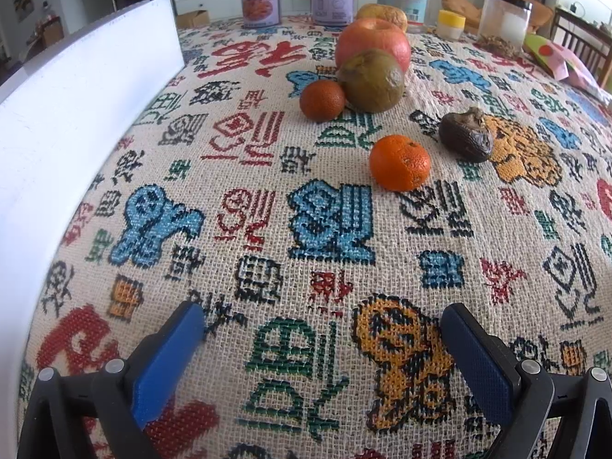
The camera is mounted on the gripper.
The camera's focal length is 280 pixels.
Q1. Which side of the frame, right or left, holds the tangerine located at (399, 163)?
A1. right

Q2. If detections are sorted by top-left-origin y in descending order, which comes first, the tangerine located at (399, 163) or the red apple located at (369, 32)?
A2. the tangerine

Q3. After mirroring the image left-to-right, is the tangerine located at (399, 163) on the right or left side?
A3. left

